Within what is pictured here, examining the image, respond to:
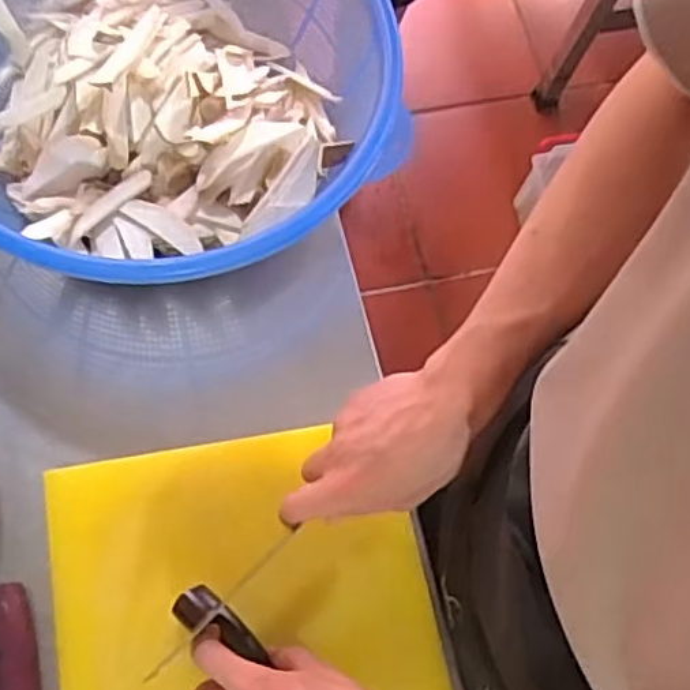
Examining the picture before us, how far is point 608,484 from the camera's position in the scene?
38.8 centimetres

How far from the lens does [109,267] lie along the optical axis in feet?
1.949

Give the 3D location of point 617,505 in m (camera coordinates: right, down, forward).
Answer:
(0.125, 0.075, 0.385)

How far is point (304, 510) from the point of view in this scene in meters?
0.551

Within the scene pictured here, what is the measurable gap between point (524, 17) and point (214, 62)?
56.17 inches

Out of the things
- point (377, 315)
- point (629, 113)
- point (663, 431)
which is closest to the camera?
point (663, 431)

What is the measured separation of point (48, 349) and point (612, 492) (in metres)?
0.519

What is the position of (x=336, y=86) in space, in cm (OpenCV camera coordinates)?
(-1.0, -25.9, 80.2)

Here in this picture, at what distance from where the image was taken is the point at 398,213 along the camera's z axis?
171.9cm

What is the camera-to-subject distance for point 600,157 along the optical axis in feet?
1.561

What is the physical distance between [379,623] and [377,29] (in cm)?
50.7

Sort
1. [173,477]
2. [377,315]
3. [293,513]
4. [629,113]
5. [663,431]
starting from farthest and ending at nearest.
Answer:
[377,315]
[173,477]
[293,513]
[629,113]
[663,431]

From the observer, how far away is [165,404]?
712 mm

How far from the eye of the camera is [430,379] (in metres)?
0.539

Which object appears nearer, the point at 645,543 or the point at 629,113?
the point at 645,543

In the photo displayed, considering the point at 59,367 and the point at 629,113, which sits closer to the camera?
the point at 629,113

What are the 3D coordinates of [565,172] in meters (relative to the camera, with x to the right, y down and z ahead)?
(0.131, -0.104, 0.497)

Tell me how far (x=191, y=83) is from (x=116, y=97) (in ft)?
0.225

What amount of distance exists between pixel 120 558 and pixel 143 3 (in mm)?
524

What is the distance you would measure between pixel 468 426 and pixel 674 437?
19.0 centimetres

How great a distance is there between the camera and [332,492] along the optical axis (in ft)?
1.784

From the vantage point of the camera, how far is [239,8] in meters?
0.822

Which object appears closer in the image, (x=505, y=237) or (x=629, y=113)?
(x=629, y=113)
